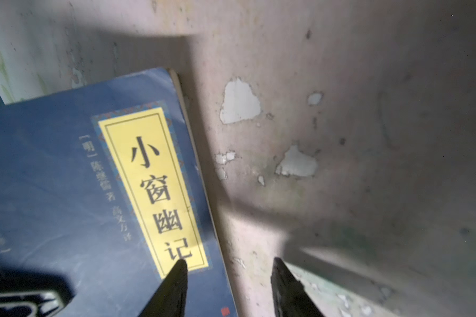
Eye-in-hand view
Would a sideways shift to the camera's right take the gripper away from or toward the book? Away from.
Which image half, left or right, should the arm drop a lid in so it is on the other side from the book? Right.
